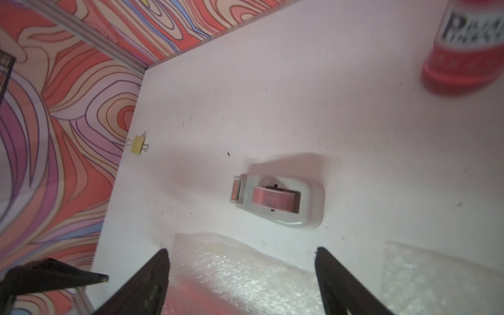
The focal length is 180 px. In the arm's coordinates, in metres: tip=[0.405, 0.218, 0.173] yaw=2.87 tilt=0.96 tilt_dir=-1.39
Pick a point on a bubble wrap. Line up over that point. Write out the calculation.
Bubble wrap: at (431, 283)
Where the gripper would land: (313, 242)
Gap right in the image ≈ 0.101 m
Gap up in the image ≈ -0.028 m
Image right, in the arm's axes = (cos(yaw), sin(yaw)) = (cos(2.87), sin(2.87)) = (-0.963, 0.268)
Image up, in the arm's axes = (-sin(yaw), cos(yaw)) = (-0.268, -0.963)
Move = gap right × image right + gap up × image up = 0.101 × (-0.963, 0.268) + (-0.028) × (-0.268, -0.963) = (-0.090, 0.054) m
Target = tip + move = (0.405, 0.218) + (-0.090, 0.054) = (0.315, 0.272) m
Length of the move = √((-0.090)² + 0.054²) = 0.105 m
Already lined up (within 0.02 m)? 0.105 ≥ 0.02, so no
